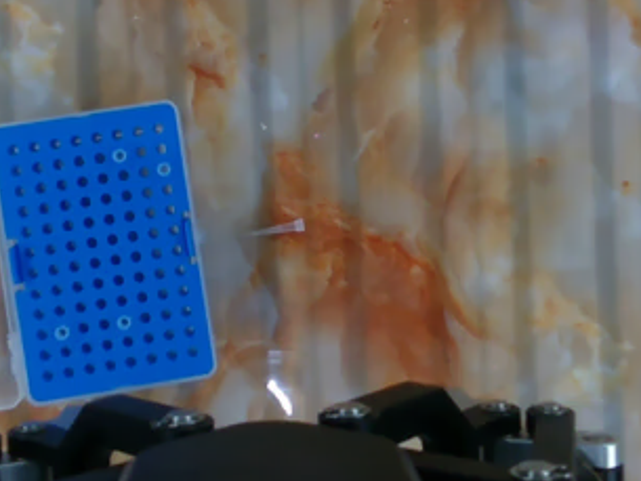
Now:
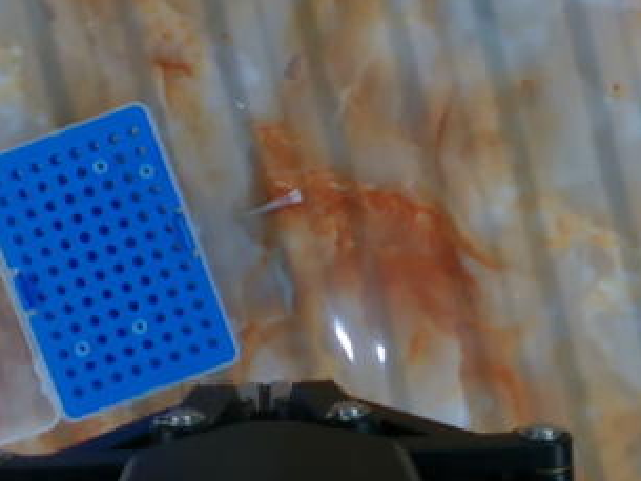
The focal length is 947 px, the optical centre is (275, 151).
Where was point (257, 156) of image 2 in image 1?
[269, 179]
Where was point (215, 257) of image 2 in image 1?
[208, 269]
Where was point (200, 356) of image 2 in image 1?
[177, 363]
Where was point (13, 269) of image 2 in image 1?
[10, 240]
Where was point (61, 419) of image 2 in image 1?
[25, 400]
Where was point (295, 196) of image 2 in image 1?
[298, 225]
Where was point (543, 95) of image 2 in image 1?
[555, 177]
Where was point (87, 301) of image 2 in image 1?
[76, 286]
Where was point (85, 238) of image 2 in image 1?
[88, 223]
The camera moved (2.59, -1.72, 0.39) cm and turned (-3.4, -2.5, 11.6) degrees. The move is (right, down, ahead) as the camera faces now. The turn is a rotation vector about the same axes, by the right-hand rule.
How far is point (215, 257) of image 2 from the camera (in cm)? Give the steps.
In image 1: (208, 269)
Lens distortion: small
Corrected for the turn = (208, 269) rotated by (3.4, 2.5, -11.6) degrees = (269, 219)
Shift in x = 269 − 215 = 54 px
Pixels from centre = 269 − 275 = -6 px
Depth = (focal length × move right − pixels from centre × move ahead) / shift = (947 × 2.59 − (-6) × 0.39) / 54 = (2452.73 − (-2.34)) / 54 = 2455.07 / 54 = 45.5 cm
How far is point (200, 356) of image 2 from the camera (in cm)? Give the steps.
In image 1: (177, 363)
Lens distortion: small
Corrected for the turn = (177, 363) rotated by (3.4, 2.5, -11.6) degrees = (258, 316)
Shift in x = 258 − 200 = 58 px
Pixels from centre = 258 − 275 = -17 px
Depth = (focal length × move right − pixels from centre × move ahead) / shift = (947 × 2.59 − (-17) × 0.39) / 58 = (2452.73 − (-6.63)) / 58 = 2459.36 / 58 = 42.4 cm
